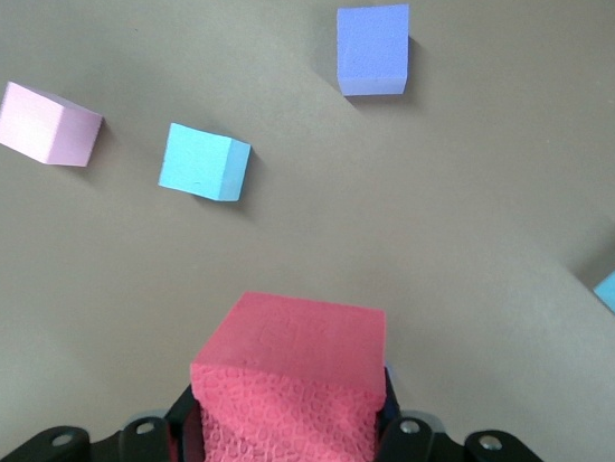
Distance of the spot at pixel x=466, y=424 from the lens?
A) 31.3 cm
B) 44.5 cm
B
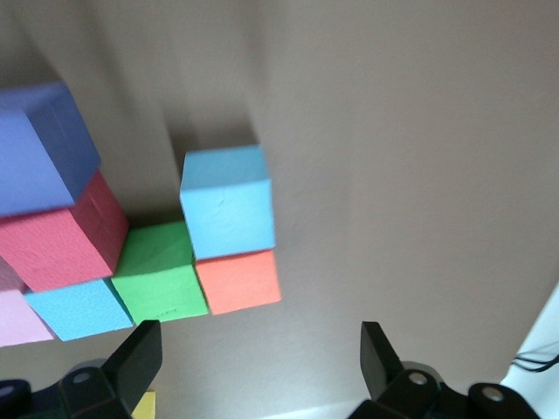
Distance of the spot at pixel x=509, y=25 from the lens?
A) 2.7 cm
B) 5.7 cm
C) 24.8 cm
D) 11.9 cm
C
